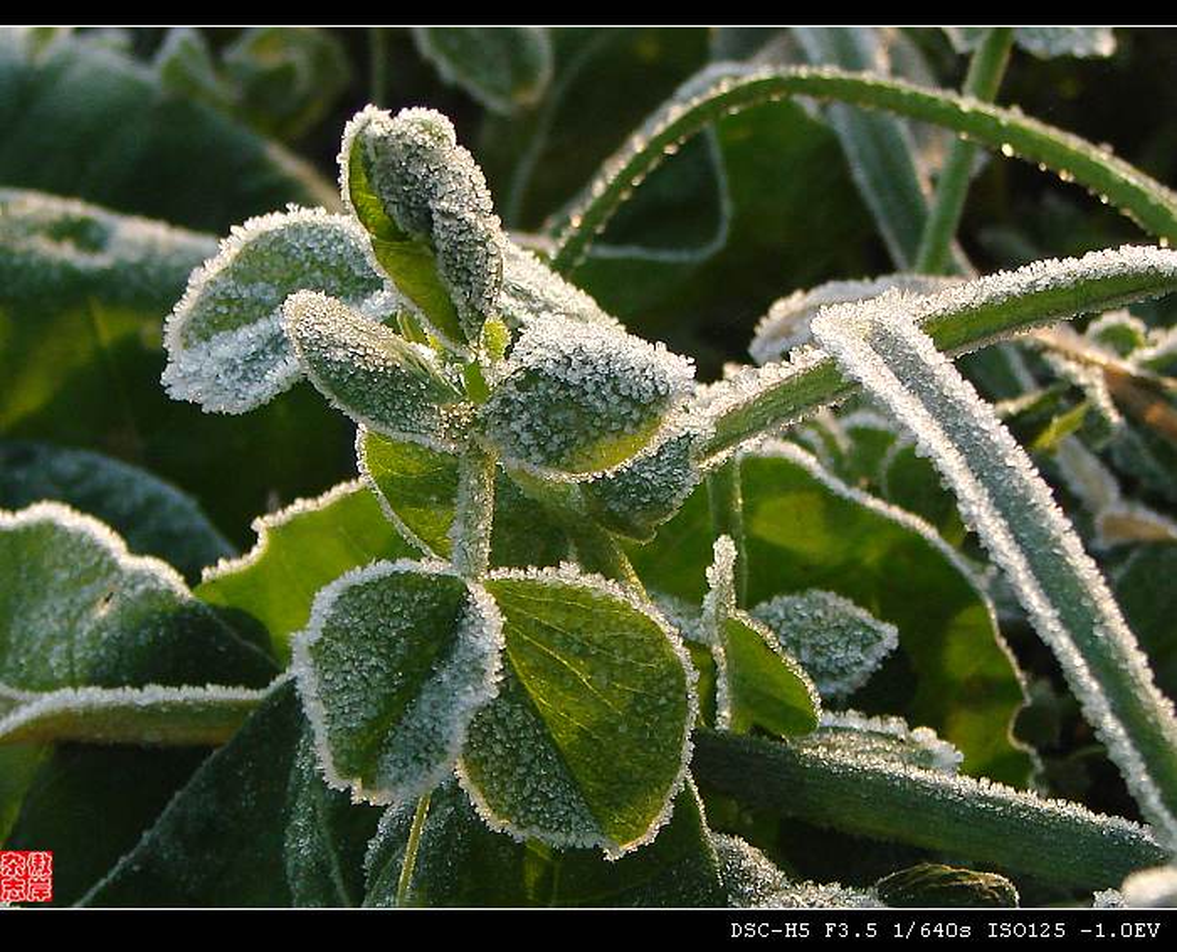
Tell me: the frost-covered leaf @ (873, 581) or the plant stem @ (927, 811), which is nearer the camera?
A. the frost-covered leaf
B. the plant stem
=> B
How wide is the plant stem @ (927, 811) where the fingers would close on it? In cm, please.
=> 0.5 cm
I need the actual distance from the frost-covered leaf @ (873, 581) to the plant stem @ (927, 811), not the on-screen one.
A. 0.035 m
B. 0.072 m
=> A
